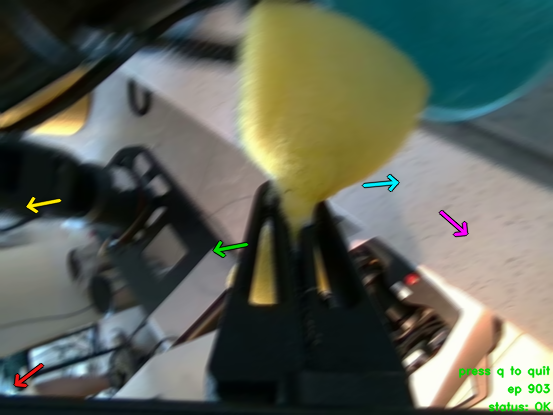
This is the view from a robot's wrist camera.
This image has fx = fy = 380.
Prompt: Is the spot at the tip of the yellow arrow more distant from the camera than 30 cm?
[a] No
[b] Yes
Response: b

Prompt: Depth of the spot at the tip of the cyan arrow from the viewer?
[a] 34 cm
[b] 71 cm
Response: a

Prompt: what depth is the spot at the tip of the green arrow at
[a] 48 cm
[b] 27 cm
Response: a

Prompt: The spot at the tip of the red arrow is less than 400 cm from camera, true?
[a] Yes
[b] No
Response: a

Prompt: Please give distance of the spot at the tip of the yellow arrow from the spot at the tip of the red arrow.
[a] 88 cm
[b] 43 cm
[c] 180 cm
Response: c

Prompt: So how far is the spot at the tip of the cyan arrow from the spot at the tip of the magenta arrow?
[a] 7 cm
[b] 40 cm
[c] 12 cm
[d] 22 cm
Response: a

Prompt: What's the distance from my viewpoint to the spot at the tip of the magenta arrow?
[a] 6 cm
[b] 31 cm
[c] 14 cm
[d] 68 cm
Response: b

